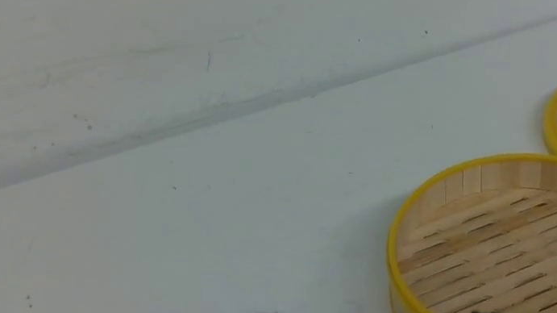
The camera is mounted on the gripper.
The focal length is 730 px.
Q1. Is it the case that the spot at <326, 73> is closer to the camera than the spot at <504, 308>?
A1. nope

Q2. depth from camera for the spot at <79, 4>
I need it in inches. Digits only.
A2. 29.1

Q3. How far does the spot at <263, 16> lie from the point of view of this shot (inches)? Digits only.
A3. 31.7

